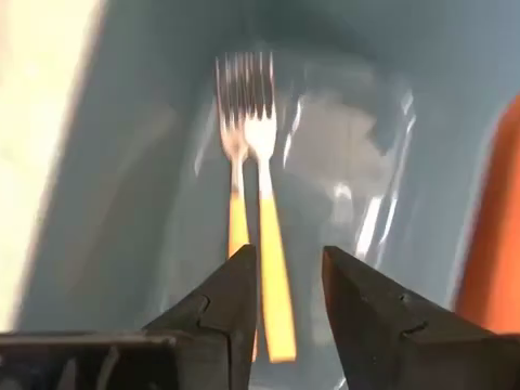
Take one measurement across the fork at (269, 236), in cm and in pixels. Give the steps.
True size: about 20.6 cm
Edge pixels: (254, 54), (280, 361)
Size in the image = sqrt((280 - 254)^2 + (361 - 54)^2) = 308 px
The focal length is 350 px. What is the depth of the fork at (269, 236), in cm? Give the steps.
Distance = focal length * true size / size in the image = 350 * 20.6 / 308 = 23.4 cm
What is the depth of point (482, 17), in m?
0.162
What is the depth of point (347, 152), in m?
0.244
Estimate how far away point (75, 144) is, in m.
0.149
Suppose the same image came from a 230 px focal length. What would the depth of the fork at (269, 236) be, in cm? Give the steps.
Distance = focal length * true size / size in the image = 230 * 20.6 / 308 = 15.4 cm
